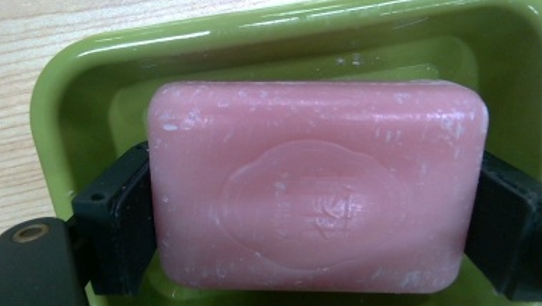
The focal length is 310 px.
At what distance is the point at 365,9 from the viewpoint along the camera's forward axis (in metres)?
0.068

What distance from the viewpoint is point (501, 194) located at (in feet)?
0.218

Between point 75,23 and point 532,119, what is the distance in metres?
0.137

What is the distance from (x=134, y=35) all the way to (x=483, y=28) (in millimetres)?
83

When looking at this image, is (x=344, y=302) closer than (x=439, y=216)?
No

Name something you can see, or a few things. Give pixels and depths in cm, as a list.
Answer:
- green soap dish (72,69): 7.1 cm

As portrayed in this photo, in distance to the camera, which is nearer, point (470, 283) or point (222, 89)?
point (222, 89)

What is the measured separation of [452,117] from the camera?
0.201ft

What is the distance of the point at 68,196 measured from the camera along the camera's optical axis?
3.03 inches

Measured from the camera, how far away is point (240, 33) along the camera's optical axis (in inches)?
2.73

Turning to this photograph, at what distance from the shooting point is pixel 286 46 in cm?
7.7

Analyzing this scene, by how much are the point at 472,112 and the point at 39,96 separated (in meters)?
0.094

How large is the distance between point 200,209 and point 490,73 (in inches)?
3.31

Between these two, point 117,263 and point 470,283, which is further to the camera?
point 470,283

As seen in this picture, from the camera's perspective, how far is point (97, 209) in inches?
2.45

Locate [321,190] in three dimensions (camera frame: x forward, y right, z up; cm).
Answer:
(6.7, 1.1, -0.8)

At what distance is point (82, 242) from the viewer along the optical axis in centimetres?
6.4

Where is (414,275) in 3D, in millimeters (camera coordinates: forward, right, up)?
(73, 34, -29)
